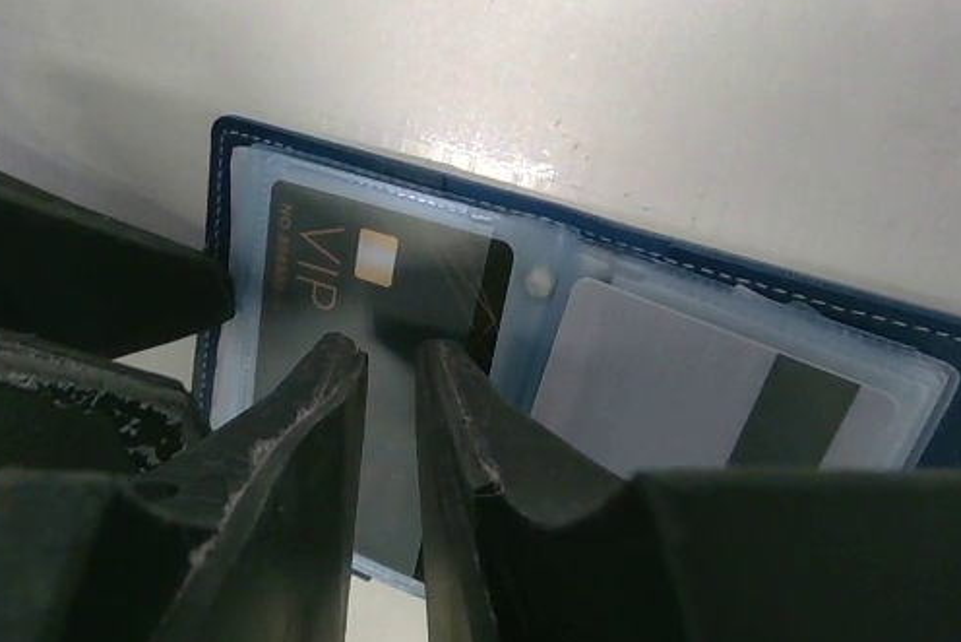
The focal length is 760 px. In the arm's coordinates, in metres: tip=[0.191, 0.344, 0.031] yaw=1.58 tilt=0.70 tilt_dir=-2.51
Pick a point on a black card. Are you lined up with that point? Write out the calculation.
Black card: at (396, 282)
Spot straight below the gripper: (410, 335)
Error right in the image ≈ -0.004 m
Error up in the image ≈ 0.011 m
Image right, in the arm's axes = (cos(yaw), sin(yaw)) = (cos(1.58), sin(1.58)) = (-0.009, 1.000)
Image up, in the arm's axes = (-sin(yaw), cos(yaw)) = (-1.000, -0.009)
Move = error right * image right + error up * image up = -0.004 * (-0.009, 1.000) + 0.011 * (-1.000, -0.009) = (-0.011, -0.004) m
Target = tip + move = (0.191, 0.344) + (-0.011, -0.004) = (0.180, 0.340) m
Length of the move = sqrt((-0.011)^2 + (-0.004)^2) = 0.012 m
Lined up (within 0.02 m)? 0.012 < 0.02, so yes
